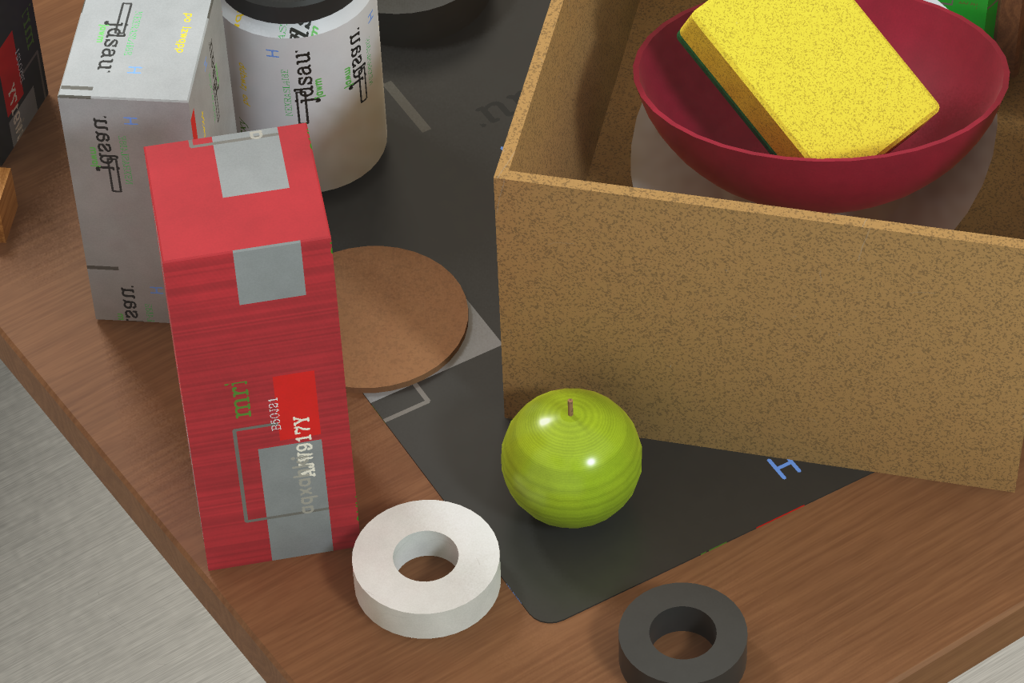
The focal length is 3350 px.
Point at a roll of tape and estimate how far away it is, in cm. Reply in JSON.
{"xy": [433, 598], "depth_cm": 160.3}
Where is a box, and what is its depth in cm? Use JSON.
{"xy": [256, 343], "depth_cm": 153.5}
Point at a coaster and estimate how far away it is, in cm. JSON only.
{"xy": [396, 317], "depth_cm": 175.2}
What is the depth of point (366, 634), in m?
1.614
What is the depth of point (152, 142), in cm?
166.3
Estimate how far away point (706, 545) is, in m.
1.645
